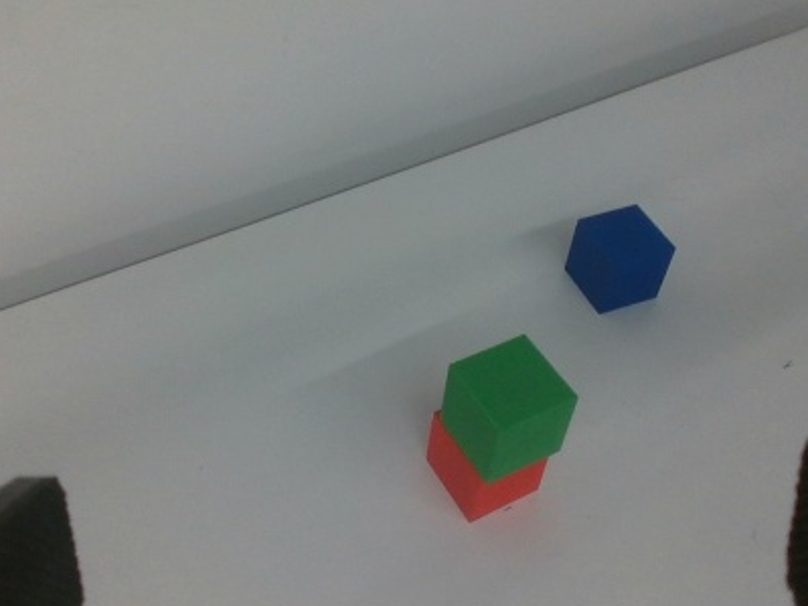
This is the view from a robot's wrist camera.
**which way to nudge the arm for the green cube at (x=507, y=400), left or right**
Right, judging by the image.

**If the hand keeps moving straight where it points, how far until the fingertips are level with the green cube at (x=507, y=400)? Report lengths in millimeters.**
Around 317 mm to go.

